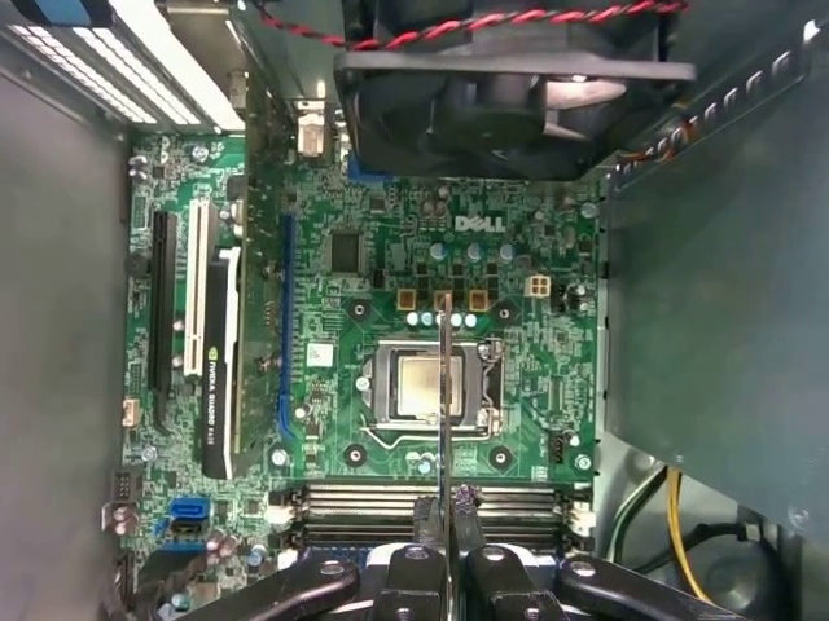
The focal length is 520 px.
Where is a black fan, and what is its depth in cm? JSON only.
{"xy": [527, 102], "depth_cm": 15.6}
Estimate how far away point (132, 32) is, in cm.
17.1
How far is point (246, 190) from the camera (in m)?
0.193
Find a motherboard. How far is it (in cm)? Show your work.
Position in the image: (292, 277)
Edges: (127, 345), (595, 369)
Span in the image = √((595 - 127)² + (369 - 345)²) = 469 px
Actual span ≈ 24.3 cm
Depth = focal length · actual span / span in the image = 520 · 24.3 / 469 = 26.9 cm
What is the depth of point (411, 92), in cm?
16.0
